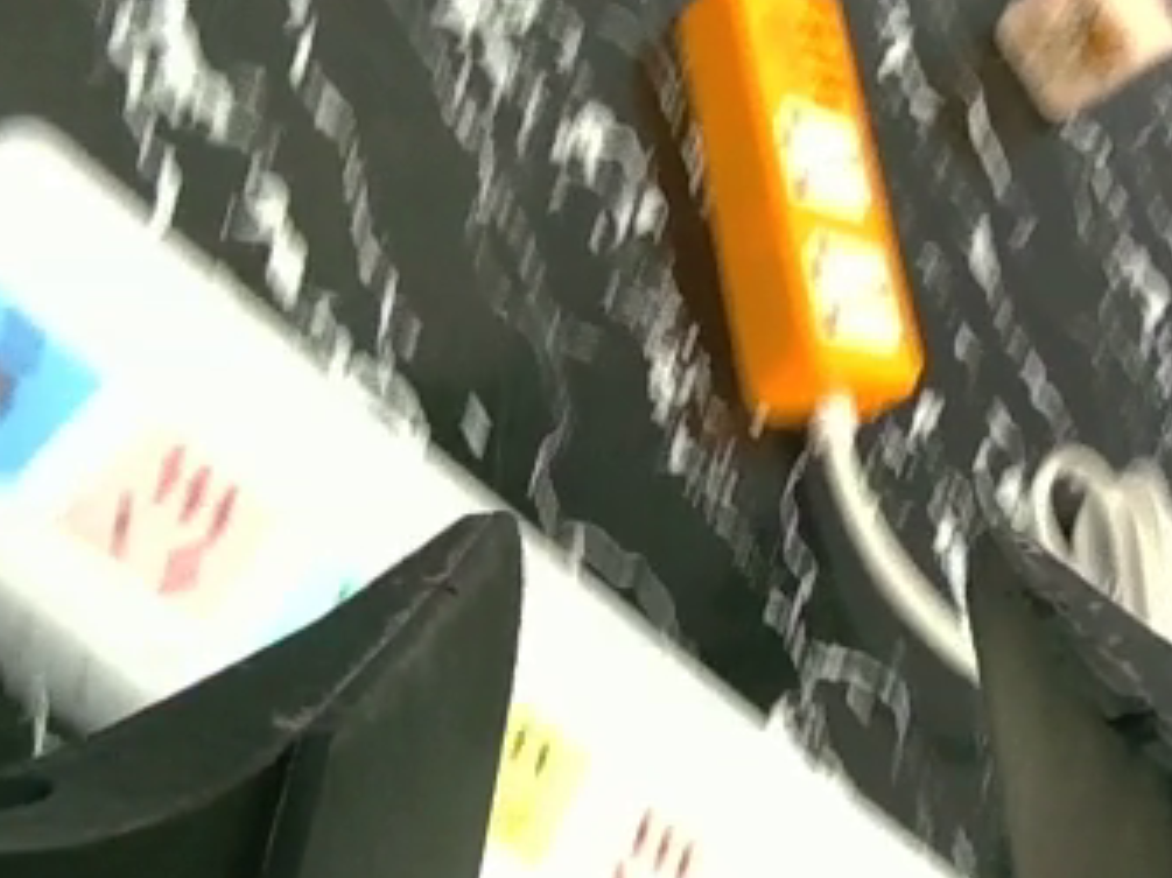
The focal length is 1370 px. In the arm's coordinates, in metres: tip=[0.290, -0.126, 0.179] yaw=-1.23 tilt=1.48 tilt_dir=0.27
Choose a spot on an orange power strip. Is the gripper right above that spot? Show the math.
Orange power strip: at (778, 113)
Spot straight below the gripper: (174, 860)
Offset right in the image: about 0.123 m
Offset up in the image: about 0.251 m
Image right, in the arm's axes = (cos(yaw), sin(yaw)) = (cos(-1.23), sin(-1.23)) = (0.334, -0.942)
Image up, in the arm's axes = (-sin(yaw), cos(yaw)) = (0.942, 0.334)
Move = offset right * image right + offset up * image up = 0.123 * (0.334, -0.942) + 0.251 * (0.942, 0.334) = (0.278, -0.032) m
Target = tip + move = (0.290, -0.126) + (0.278, -0.032) = (0.568, -0.158) m
Distance to move = sqrt(0.278^2 + (-0.032)^2) = 0.280 m
Lined up (within 0.02 m)? 0.280 >= 0.02, so no
